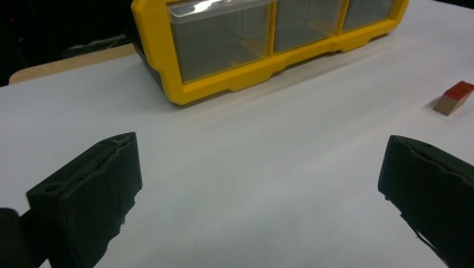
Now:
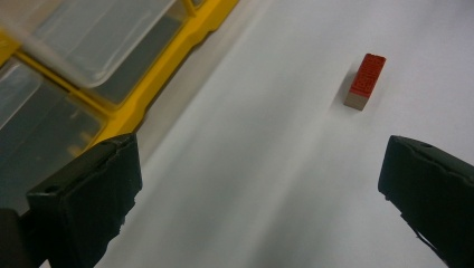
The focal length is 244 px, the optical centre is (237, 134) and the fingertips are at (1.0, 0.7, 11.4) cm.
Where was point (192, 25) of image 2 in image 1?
[334, 38]
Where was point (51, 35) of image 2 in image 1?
out of view
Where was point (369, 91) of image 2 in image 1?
[461, 96]
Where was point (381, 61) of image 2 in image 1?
[471, 87]
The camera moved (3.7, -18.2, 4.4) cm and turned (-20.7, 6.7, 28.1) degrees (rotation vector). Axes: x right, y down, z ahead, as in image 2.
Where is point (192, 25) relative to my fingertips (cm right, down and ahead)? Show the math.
In image 1: (334, 38)
Lens distortion: small
Corrected for the turn = (334, 38) rotated by (20.7, -6.7, -28.1) degrees = (231, -119)
Parallax in y = -119 - 25 = -144 px
Pixels from centre = -119 - 134 = -253 px
Depth = (focal length * move down - pixels from centre * move ahead) / parallax = (244 * (-18.2) - (-253) * 4.4) / (-144) = (-4440.8 - (-1113.2)) / (-144) = -3327.6 / (-144) = 23.1 cm
Right of the camera = (x - centre x) * depth / focal length = (192 - 237) * 23.1 / 244 = -4.3 cm
Down from the camera = (y - centre y) * depth / focal length = (25 - 134) * 23.1 / 244 = -10.3 cm
From the fingertips = (right, down, depth) - fingertips = (-4.3, -10.3, 23.1) - (1.0, 0.7, 11.4) = (-5.3, -11.0, 11.7) cm
Would closing now pinch that exact spot? no
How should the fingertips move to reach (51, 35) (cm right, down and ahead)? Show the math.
In image 1: out of view, so can't triangulate
Depth ~ 13.6 cm
Right of the camera ~ -10.5 cm
Down from the camera ~ -5.6 cm
From the fingertips = (right, down, depth) - fingertips = (-10.5, -5.6, 13.6) - (1.0, 0.7, 11.4) = (-11.5, -6.3, 2.2) cm
Would closing now pinch that exact spot? no
